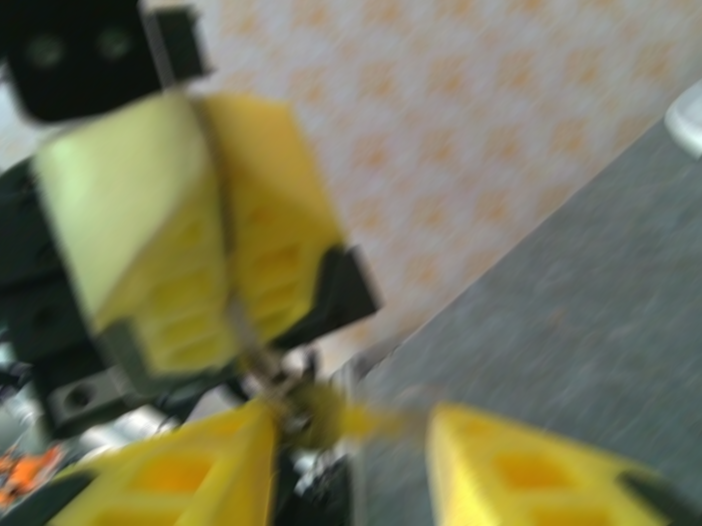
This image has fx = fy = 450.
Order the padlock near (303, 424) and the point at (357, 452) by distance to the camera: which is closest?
padlock near (303, 424)

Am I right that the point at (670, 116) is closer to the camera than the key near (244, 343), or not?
No

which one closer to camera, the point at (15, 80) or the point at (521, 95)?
point at (15, 80)

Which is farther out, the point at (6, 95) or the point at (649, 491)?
point at (6, 95)

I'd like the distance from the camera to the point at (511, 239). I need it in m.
0.686

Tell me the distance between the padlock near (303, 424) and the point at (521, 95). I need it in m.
0.635

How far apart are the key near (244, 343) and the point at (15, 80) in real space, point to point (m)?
0.101

